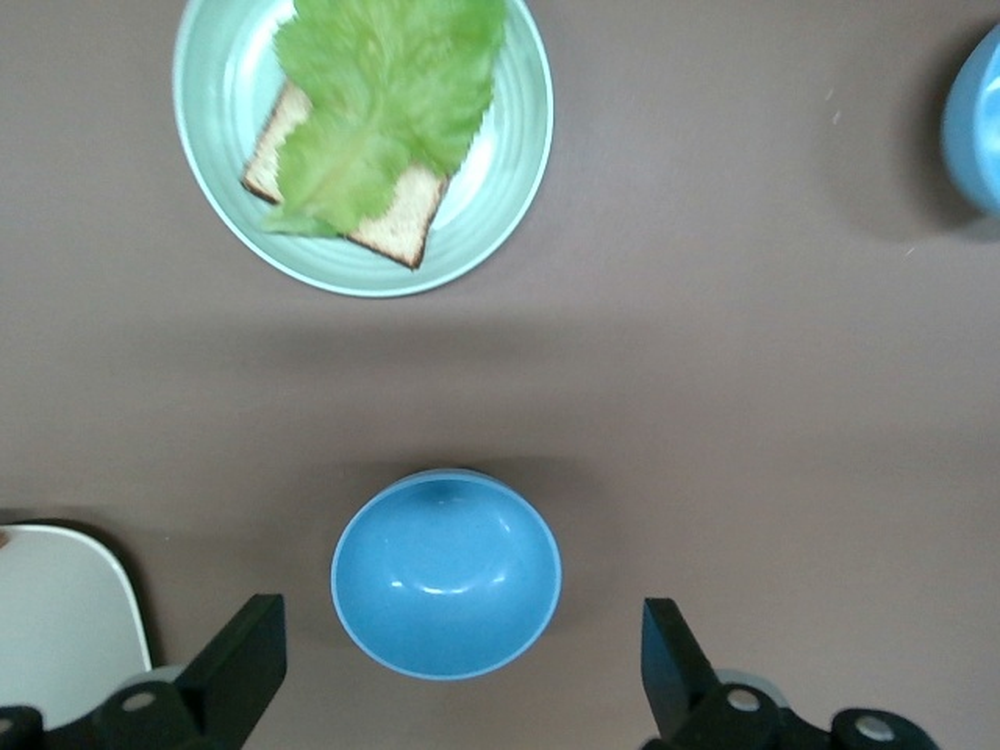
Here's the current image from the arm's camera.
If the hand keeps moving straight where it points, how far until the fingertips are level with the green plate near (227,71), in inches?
The along-axis distance from the fingertips to the green plate works out to 7.1 inches.
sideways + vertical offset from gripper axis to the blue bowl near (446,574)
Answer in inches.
The sideways and vertical offset from the gripper's axis to the blue bowl near (446,574) is 1.1 inches to the left and 3.3 inches down.
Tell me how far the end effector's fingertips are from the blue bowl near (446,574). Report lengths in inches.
The blue bowl near (446,574) is located 9.6 inches from the end effector's fingertips.
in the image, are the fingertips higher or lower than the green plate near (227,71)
The fingertips are lower in the image.
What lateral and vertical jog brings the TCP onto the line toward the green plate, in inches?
The end effector points straight at the green plate after shifting 5.5 inches to the left and 8.5 inches up.
